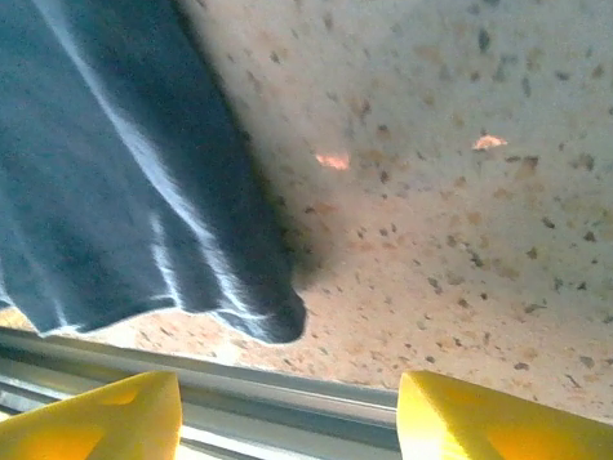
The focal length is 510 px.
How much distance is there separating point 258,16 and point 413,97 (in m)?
0.03

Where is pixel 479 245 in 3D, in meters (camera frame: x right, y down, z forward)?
(0.033, 0.003, 0.100)

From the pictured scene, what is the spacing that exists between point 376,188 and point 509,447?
0.05 meters

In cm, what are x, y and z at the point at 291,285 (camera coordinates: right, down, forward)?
(-0.4, 1.3, 12.0)

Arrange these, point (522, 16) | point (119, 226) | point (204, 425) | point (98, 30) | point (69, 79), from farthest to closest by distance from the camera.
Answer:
point (204, 425)
point (119, 226)
point (69, 79)
point (98, 30)
point (522, 16)

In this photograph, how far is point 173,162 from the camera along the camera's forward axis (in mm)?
104

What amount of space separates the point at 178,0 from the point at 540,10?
0.213 feet

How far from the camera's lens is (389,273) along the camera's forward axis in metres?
0.11

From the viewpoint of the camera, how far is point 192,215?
0.11 metres

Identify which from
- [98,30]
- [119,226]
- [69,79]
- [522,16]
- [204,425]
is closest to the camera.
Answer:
[522,16]

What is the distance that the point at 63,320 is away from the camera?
0.16m

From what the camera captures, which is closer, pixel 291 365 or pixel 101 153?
pixel 101 153

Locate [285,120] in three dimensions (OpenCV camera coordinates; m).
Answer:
(-0.004, -0.022, 0.102)

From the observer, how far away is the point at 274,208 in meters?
0.12

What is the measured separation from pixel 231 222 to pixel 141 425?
1.90 inches

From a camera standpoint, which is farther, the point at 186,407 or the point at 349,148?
the point at 186,407

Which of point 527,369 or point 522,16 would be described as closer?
point 522,16

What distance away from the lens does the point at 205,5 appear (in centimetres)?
9.4

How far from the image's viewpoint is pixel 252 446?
0.646ft

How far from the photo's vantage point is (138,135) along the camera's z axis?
10.2cm

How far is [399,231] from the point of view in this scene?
0.11 metres

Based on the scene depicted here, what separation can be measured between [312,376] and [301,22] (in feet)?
0.34

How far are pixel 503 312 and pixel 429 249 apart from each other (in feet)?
0.07
